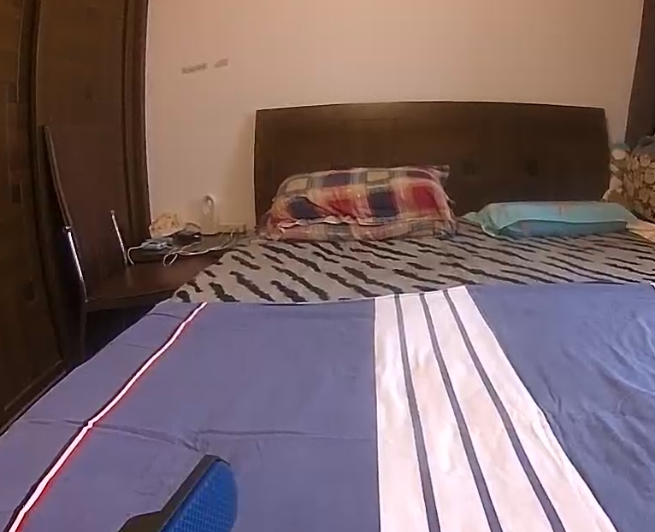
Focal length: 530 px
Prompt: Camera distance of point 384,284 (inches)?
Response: I'd say 49.8 in.

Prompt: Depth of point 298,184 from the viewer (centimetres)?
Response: It's about 189.2 cm away.

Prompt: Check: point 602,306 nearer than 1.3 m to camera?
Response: yes

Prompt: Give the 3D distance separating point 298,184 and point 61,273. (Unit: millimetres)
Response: roughly 901 mm

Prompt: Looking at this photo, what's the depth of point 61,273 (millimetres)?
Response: The depth is 1652 mm.

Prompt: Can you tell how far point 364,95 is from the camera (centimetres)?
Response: It's roughly 213.4 cm from the lens.

